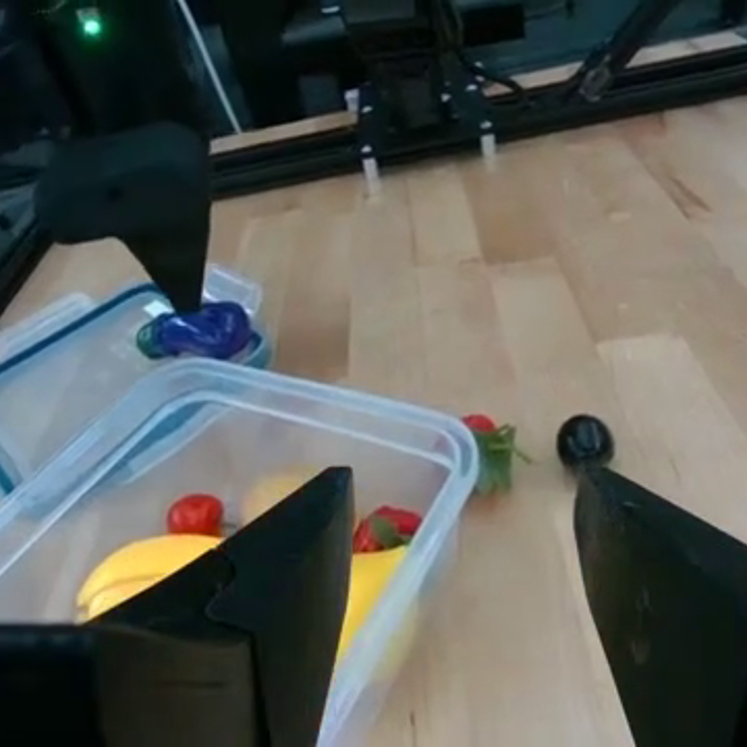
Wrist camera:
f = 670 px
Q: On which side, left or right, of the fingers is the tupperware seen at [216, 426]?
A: left
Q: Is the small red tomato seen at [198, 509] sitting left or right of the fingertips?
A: left
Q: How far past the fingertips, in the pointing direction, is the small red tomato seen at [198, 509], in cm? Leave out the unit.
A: 17.1
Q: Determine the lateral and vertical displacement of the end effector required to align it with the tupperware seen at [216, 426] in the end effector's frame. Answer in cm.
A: left: 11.5; down: 9.3
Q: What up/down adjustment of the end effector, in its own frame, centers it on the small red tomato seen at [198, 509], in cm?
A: down: 10.5
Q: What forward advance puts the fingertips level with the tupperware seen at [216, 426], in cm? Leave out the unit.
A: 23.9
